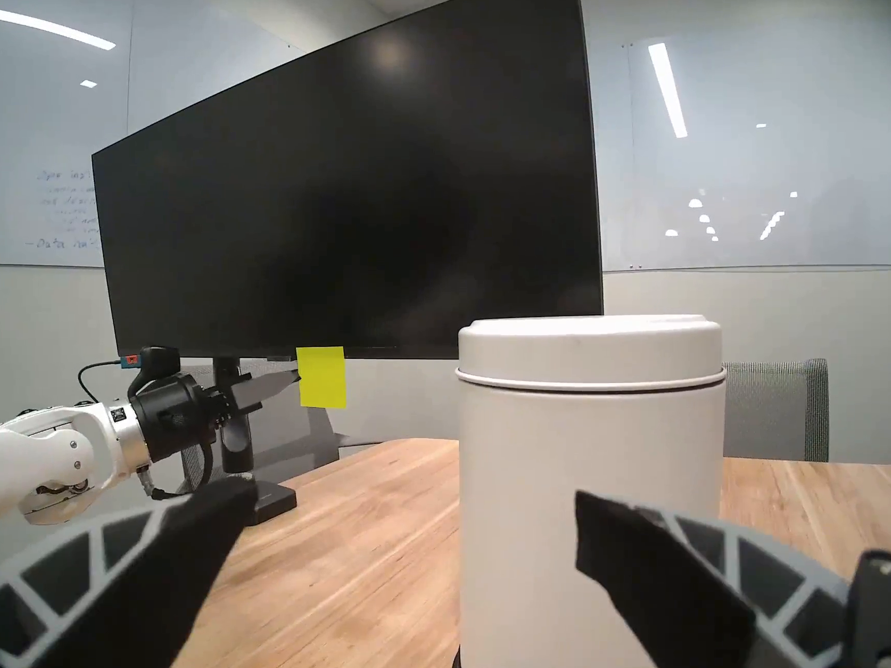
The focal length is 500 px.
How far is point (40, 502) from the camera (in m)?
0.41
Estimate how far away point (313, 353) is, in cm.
62.5
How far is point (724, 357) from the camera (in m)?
2.38
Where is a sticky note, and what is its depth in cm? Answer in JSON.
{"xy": [318, 363], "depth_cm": 62.1}
